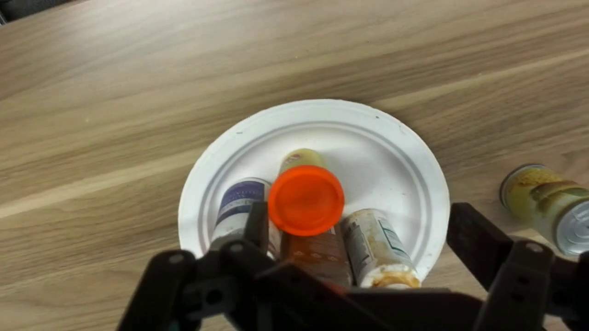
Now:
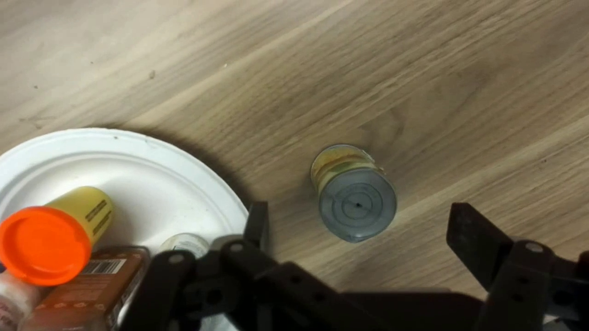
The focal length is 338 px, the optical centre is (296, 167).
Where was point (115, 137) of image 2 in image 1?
[376, 116]
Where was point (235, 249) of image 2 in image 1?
on the gripper
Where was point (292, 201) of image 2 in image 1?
[476, 202]
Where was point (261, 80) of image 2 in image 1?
[503, 94]
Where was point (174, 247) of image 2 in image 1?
[378, 221]
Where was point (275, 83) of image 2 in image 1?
[513, 100]
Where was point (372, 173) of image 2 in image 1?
out of view
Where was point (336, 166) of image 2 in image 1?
[570, 189]
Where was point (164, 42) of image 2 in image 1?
[438, 40]
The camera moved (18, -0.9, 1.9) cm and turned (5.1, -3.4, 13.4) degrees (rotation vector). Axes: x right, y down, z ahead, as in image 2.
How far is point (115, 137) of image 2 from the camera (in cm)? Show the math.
In image 1: (376, 116)
Lens distortion: small
With the camera's turn undone = (376, 116) rotated by (-5.1, 3.4, -13.4) degrees = (386, 126)
Disparity in x = 386 − 115 = 271 px
Pixels from centre = 386 − 296 = 90 px
Depth = (focal length × move right − pixels from centre × move ahead) / disparity = (338 × 18 − 90 × 1.9) / 271 = (6084 − 171) / 271 = 5913 / 271 = 21.8 cm
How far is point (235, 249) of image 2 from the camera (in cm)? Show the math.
In image 1: it moves with the camera, so can't triangulate
Depth ≈ 11.3 cm
